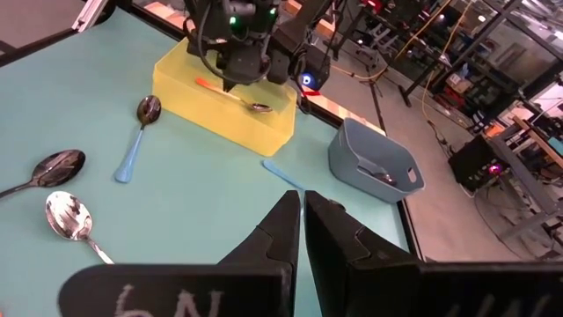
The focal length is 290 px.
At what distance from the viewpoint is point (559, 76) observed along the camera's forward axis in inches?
146.19

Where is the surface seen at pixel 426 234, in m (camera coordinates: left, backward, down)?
(-1.120, -2.178, 0.602)

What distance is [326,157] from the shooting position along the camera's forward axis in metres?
0.638

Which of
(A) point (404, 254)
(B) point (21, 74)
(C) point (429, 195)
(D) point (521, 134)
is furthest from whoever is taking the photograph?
(D) point (521, 134)

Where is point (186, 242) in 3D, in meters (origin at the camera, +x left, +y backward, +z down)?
(0.115, -0.351, 0.106)

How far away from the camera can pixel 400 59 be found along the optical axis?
15.451 feet

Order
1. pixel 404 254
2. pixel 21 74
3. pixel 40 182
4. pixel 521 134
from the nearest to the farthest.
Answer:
pixel 404 254
pixel 40 182
pixel 21 74
pixel 521 134

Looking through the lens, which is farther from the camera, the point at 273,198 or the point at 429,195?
the point at 429,195

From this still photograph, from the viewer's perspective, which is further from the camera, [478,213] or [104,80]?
[478,213]

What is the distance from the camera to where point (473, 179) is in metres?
3.163

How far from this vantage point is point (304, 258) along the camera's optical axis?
1.384ft

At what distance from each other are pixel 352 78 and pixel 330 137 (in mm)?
3503

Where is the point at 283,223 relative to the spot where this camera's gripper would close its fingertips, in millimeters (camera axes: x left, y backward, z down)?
(10, 32, -1)

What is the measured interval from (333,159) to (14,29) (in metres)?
1.894

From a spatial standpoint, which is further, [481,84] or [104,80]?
[481,84]

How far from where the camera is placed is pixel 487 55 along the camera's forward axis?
4343mm

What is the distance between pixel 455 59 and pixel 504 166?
6.995 feet

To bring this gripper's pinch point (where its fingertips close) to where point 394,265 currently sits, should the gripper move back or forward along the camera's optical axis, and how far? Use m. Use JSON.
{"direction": "back", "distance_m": 0.065}

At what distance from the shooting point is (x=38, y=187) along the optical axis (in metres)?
0.311

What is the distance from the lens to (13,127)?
0.343m

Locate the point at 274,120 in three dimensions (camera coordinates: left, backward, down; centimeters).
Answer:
(1.1, -62.3, -7.7)

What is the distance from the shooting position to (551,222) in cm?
307.5

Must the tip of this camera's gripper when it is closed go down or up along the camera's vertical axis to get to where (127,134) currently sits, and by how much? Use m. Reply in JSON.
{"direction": "up", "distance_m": 0.050}

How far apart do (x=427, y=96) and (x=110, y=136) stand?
5415 mm

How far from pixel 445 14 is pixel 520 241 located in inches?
120.45

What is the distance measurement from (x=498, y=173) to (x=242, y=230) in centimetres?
361.0

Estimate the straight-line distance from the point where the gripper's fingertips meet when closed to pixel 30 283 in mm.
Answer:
291
